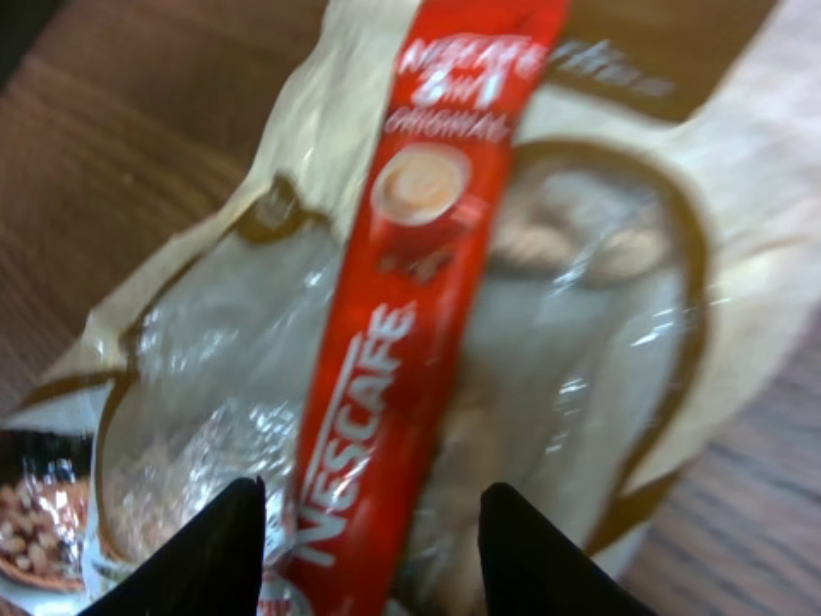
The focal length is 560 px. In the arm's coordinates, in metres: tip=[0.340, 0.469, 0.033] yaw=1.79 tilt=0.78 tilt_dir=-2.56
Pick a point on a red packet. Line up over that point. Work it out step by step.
Red packet: pixel (471, 60)
Where the gripper would land: (376, 509)
Error right in the image: about 0.020 m
Error up in the image: about 0.088 m
Image right, in the arm's axes = (cos(yaw), sin(yaw)) = (cos(1.79), sin(1.79)) = (-0.217, 0.976)
Image up, in the arm's axes = (-sin(yaw), cos(yaw)) = (-0.976, -0.217)
Move = error right * image right + error up * image up = 0.020 * (-0.217, 0.976) + 0.088 * (-0.976, -0.217) = (-0.090, 0.000) m
Goal = tip + move = (0.340, 0.469) + (-0.090, 0.000) = (0.250, 0.469) m
Distance to move = sqrt((-0.090)^2 + 0.000^2) = 0.090 m
Lined up to begin with (within 0.02 m)? 0.090 >= 0.02, so no
